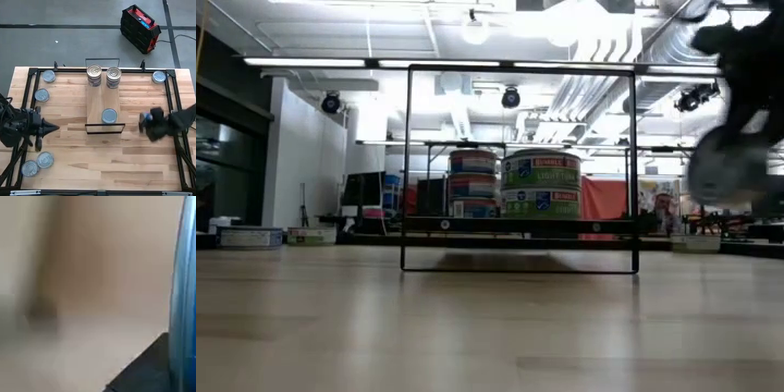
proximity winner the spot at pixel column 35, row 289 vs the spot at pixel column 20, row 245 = the spot at pixel column 20, row 245
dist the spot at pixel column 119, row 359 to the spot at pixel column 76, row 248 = 2.7 in
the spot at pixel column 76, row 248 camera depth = 10.3 in
